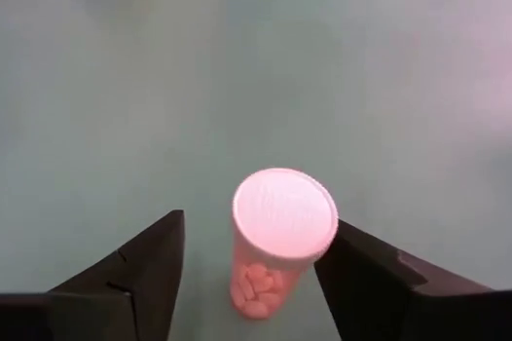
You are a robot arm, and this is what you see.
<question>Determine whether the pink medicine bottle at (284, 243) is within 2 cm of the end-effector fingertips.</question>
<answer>No</answer>
